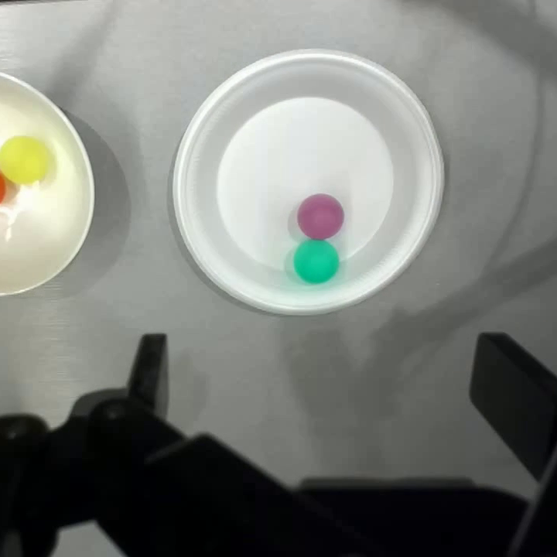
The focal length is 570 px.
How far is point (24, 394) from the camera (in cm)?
58.1
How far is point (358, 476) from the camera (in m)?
0.608
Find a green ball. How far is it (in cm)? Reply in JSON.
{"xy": [316, 261], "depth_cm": 48.8}
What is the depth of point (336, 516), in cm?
8.2
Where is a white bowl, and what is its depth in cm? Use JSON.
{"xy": [20, 255], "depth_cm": 50.0}
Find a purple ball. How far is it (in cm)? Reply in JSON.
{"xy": [320, 216], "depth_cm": 46.9}
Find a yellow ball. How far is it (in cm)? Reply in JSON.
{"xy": [25, 158], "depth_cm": 46.3}
